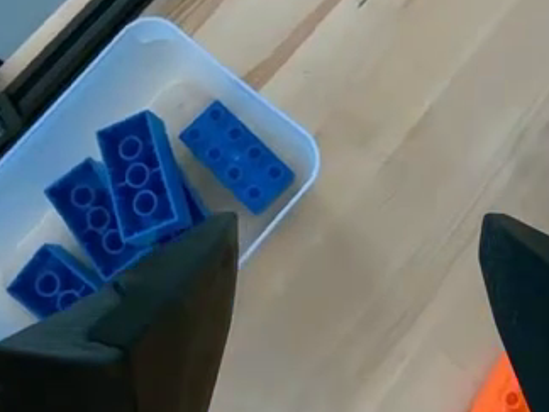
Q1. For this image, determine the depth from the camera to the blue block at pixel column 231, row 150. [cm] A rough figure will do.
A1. 32 cm

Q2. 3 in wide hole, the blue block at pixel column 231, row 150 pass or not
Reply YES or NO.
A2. YES

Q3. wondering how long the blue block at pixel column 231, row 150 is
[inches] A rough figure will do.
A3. 3 in

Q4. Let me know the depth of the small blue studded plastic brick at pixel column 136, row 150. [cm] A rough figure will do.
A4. 30 cm

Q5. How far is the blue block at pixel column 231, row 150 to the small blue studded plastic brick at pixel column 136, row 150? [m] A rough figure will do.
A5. 0.05 m

